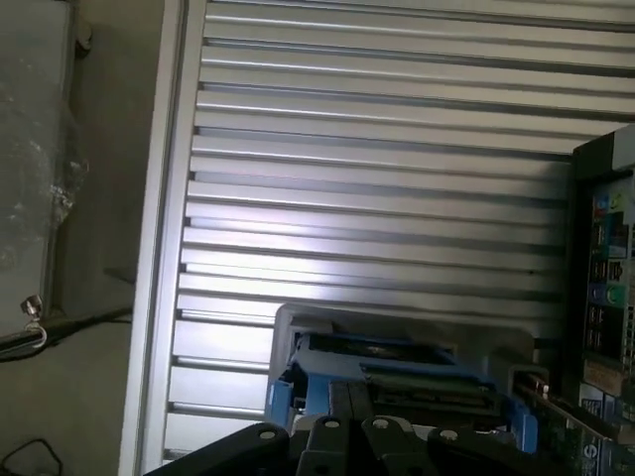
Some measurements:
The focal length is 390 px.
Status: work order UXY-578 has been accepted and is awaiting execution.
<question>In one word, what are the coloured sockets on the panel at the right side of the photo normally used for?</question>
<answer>Connecting</answer>
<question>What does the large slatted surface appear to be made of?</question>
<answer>Silvery metal, probably aluminium</answer>
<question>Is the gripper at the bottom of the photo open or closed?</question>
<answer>The gripper appears to be closed.</answer>
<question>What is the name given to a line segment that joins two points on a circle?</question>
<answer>A line segment that joins two points on a circle is called a chord.</answer>
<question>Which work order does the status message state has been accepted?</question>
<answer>The accepted work order is UXY-578.</answer>
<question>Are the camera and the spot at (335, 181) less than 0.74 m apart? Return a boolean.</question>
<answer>True</answer>
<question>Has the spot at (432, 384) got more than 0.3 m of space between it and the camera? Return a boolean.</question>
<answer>False</answer>
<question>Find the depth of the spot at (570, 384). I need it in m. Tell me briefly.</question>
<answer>0.308 m from the camera.</answer>
